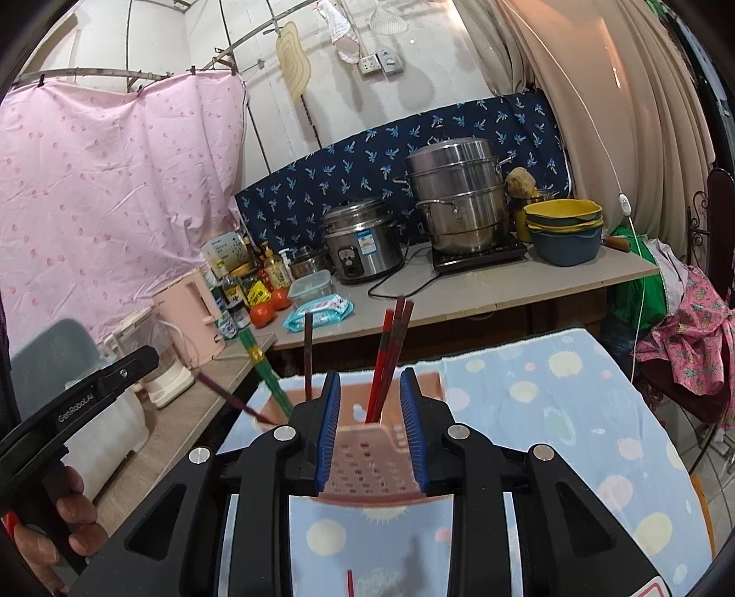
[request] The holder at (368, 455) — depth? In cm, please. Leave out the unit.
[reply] 24.1
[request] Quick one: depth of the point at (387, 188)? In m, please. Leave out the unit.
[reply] 1.066
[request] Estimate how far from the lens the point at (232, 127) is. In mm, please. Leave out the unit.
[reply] 1030
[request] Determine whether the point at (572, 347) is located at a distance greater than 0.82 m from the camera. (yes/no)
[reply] No.
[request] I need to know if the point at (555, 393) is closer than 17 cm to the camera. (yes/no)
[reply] No.
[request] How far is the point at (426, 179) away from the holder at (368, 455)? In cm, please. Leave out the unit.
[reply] 70.9
